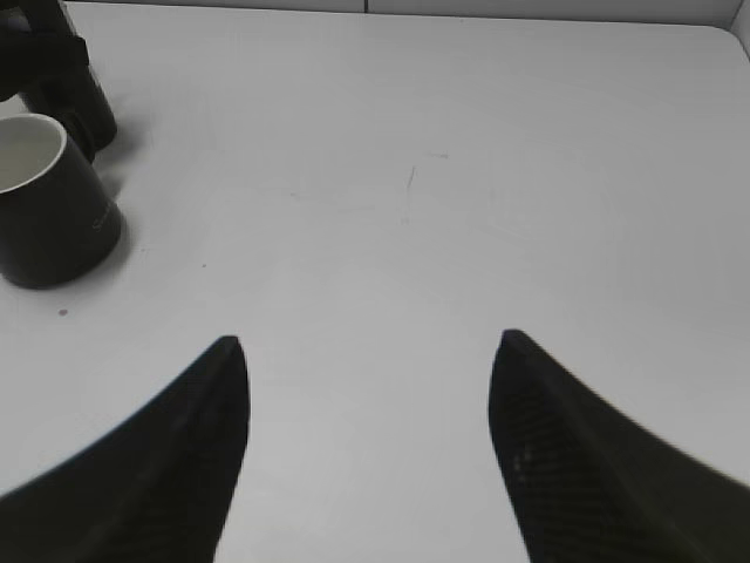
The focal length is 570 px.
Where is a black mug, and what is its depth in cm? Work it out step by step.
Position in the image: (61, 225)
Edges: (61, 124), (61, 282)
Size in pixels = 282 - 124 = 158 px
Physical size: about 10.9 cm
Depth = focal length * physical size / size in pixels = 570 * 10.9 / 158 = 39.3 cm
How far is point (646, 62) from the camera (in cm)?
56.4
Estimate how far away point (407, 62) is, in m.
0.577
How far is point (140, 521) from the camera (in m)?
0.066
